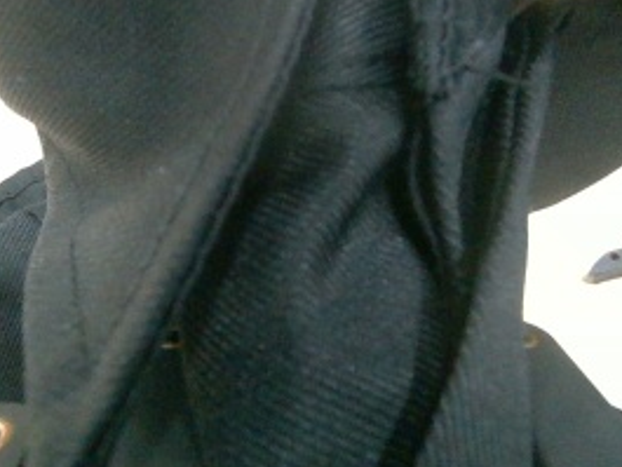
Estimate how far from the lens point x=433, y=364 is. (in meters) Approximately 0.066 m.
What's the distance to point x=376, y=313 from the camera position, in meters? Approximately 0.066 m.
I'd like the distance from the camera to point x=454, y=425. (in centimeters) Approximately 6.1 cm.
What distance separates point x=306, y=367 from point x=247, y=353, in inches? Approximately 0.3 in.
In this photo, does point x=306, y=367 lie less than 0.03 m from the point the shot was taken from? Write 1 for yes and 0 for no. 0
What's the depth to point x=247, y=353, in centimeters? Approximately 6.2 cm.
